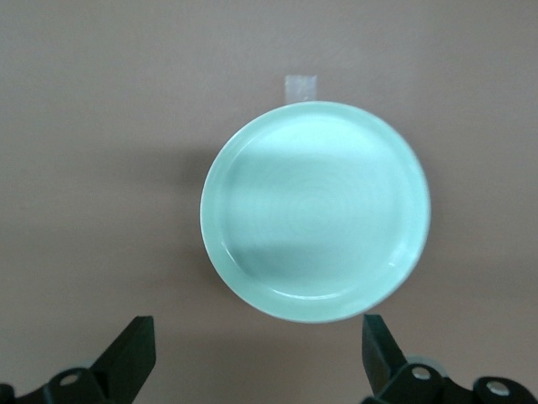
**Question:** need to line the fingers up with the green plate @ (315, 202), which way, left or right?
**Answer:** right

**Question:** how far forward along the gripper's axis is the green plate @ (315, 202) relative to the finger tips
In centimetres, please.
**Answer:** ~13.7 cm

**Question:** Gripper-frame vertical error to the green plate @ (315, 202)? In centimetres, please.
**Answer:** up 3.9 cm

